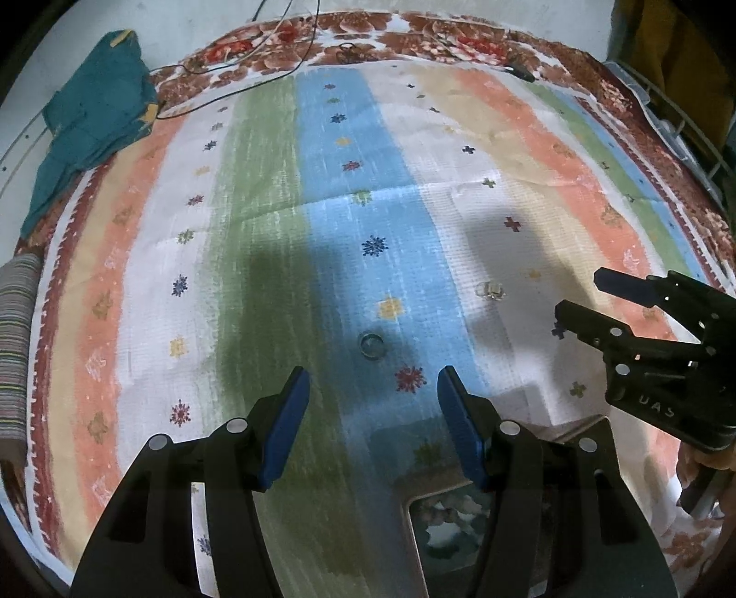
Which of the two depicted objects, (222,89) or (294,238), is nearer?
(294,238)

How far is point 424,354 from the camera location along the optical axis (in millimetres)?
208

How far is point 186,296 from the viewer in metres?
0.218

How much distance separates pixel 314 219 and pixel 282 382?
151mm

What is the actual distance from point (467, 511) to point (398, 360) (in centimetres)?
12.8

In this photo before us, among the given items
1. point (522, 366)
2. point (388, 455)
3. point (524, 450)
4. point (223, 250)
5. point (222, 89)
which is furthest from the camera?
point (222, 89)

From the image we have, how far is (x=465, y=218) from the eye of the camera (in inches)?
10.09

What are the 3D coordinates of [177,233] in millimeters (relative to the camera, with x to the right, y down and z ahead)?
(-212, -76, 247)

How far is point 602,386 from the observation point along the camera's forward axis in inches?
7.39

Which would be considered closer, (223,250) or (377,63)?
(223,250)

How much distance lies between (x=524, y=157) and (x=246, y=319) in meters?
0.383

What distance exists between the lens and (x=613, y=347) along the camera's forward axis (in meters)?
0.101

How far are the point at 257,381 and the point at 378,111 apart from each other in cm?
37.6

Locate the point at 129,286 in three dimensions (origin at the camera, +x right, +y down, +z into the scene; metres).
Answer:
(-0.263, -0.019, 0.220)

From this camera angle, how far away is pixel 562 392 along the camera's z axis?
192 mm

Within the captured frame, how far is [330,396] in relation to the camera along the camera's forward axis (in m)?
0.191

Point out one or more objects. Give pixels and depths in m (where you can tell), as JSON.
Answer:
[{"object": "silver band ring", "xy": [371, 345]}, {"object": "teal garment", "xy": [92, 120]}, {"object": "striped roll", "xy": [18, 340]}, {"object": "clear stone ring", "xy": [490, 289]}, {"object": "open jewelry box", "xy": [441, 520], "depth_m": 0.152}, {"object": "floral bedspread", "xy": [414, 41]}]

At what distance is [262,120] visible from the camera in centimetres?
33.3
